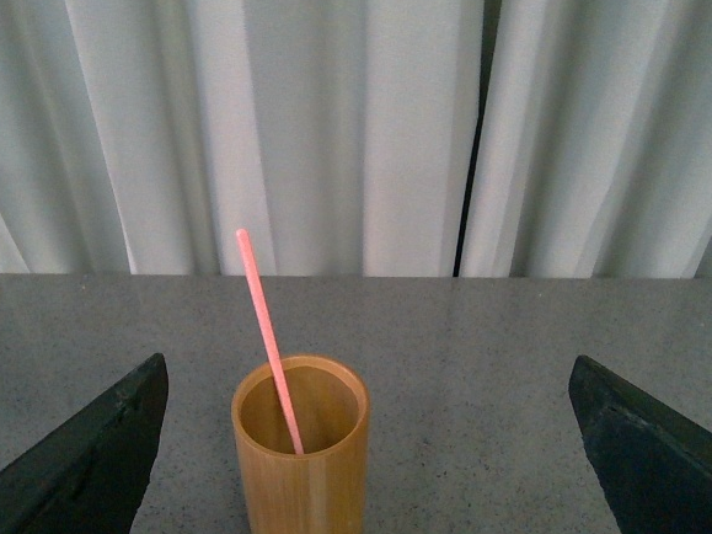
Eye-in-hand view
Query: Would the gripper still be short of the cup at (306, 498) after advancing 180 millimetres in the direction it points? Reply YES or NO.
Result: NO.
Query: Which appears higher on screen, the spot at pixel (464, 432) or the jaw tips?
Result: The jaw tips.
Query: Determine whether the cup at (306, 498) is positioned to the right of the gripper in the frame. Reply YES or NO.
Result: NO.
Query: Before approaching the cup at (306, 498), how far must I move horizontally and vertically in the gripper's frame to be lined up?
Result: 15 millimetres to the left, then 181 millimetres down.
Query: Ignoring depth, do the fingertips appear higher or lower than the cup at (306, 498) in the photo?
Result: Higher.
